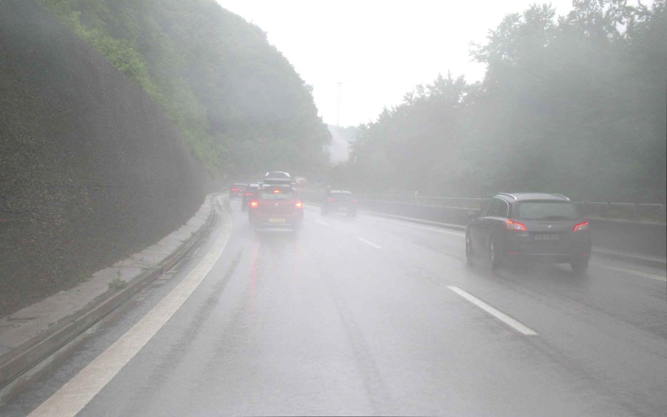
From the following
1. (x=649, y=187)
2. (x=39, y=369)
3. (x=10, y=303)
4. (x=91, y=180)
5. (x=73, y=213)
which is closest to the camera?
(x=39, y=369)

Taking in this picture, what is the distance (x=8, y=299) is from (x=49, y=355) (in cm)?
208

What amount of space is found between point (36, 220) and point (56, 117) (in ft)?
11.1

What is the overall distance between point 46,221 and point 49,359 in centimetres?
500

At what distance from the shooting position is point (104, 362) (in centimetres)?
1022

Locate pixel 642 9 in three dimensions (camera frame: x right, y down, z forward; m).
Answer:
(17.72, -11.00, 67.73)

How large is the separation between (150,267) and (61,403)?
11.3m

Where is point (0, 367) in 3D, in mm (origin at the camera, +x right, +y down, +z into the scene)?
(-2567, 1257, 9228)

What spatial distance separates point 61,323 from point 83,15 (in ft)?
71.3

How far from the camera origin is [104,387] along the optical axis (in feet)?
29.8

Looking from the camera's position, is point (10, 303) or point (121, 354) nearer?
point (121, 354)

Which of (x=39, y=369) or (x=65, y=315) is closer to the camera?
(x=39, y=369)

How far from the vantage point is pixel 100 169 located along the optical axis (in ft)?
67.4

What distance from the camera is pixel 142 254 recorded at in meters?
22.5

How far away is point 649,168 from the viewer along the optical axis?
61.4 m

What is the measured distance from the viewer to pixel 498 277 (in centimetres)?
2047

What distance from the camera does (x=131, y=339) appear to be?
1176 centimetres

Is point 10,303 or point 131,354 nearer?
point 131,354

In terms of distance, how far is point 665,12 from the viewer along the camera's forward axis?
67.7 meters

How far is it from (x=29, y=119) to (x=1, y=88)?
3.40ft

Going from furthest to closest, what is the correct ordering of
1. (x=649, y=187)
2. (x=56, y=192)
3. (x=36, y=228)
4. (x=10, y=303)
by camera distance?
1. (x=649, y=187)
2. (x=56, y=192)
3. (x=36, y=228)
4. (x=10, y=303)

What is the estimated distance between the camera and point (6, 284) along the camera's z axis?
476 inches

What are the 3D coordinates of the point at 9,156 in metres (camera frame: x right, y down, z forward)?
(-3.76, -0.56, 13.92)
